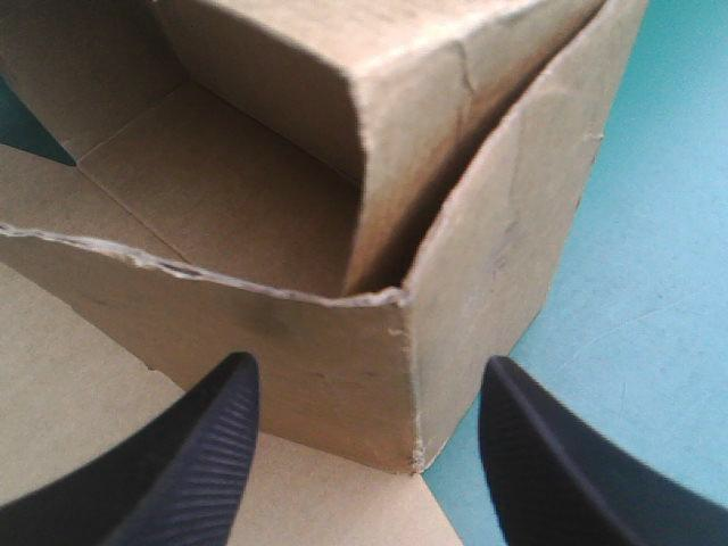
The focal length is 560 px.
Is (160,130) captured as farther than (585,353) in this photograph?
Yes

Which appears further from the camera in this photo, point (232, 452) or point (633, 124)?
point (633, 124)

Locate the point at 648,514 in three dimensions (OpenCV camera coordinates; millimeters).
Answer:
(33, 31, 66)

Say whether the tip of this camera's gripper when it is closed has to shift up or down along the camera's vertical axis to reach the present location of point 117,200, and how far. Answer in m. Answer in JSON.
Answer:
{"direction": "up", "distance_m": 0.058}

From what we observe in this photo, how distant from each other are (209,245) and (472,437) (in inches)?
6.48

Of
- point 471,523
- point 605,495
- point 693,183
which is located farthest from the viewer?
point 693,183

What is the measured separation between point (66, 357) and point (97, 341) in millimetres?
16

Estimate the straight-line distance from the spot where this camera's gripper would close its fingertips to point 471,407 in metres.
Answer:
0.149

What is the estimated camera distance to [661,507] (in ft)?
0.222

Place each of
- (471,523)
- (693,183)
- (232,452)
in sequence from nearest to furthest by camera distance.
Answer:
(232,452), (471,523), (693,183)

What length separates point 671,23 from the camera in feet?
1.240

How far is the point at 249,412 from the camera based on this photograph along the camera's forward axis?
112 mm

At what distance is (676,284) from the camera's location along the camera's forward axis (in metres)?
0.282

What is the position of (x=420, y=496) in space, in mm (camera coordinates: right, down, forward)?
(24, 106, 239)

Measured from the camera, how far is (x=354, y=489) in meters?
0.242

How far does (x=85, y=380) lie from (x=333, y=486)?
0.436 feet

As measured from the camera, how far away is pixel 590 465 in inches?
3.09

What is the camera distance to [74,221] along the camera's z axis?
315 millimetres

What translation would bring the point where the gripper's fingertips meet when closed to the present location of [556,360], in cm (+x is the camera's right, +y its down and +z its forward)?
(9.0, 2.1, 14.4)

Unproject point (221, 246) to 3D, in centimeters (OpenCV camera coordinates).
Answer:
(-7.6, 0.0, 30.1)

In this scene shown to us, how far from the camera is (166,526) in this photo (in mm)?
70

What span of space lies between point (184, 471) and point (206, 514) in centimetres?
1.5

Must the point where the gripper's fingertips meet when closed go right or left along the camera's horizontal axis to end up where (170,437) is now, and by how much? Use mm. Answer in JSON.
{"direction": "left", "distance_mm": 30}

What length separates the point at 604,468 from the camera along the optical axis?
0.256ft

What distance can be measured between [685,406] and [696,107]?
0.612 feet

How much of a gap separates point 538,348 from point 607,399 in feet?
0.119

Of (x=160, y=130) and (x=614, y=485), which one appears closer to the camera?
(x=614, y=485)
